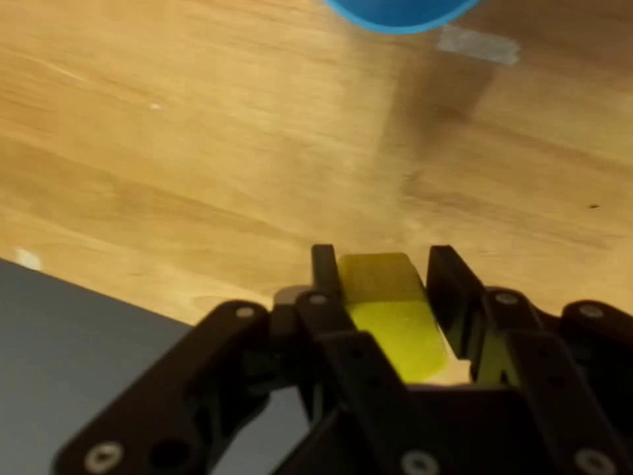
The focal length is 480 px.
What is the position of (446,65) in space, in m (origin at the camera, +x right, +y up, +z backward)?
(0.068, 0.090, -0.256)

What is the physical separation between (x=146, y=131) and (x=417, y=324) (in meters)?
0.260

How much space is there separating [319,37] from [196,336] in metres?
0.210

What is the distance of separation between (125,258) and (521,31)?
1.123 feet

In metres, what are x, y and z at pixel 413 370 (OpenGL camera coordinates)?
(0.029, -0.040, -0.148)

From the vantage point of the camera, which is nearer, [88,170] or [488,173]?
[488,173]

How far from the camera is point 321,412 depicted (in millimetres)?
103

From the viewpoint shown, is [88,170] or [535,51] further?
[88,170]

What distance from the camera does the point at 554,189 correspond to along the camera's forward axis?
0.910 ft

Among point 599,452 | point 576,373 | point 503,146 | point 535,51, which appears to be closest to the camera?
point 599,452

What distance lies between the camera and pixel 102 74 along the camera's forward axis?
0.320 metres

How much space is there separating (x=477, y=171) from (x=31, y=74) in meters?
0.308

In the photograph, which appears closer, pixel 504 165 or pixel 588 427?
pixel 588 427

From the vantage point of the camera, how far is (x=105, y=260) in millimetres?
428

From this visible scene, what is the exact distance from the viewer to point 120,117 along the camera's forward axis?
1.098 feet

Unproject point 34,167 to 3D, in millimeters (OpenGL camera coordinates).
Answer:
(-229, 56, -387)

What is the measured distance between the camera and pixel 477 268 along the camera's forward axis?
32.1 centimetres

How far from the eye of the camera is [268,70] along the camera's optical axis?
0.939 feet

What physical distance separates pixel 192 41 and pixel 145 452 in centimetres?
26.6

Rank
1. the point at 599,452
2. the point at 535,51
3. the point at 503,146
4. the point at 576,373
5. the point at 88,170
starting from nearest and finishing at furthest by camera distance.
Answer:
the point at 599,452 < the point at 576,373 < the point at 535,51 < the point at 503,146 < the point at 88,170

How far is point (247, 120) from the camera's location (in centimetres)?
30.9

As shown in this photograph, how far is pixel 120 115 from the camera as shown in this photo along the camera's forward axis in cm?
33.5

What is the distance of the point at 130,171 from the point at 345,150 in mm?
168
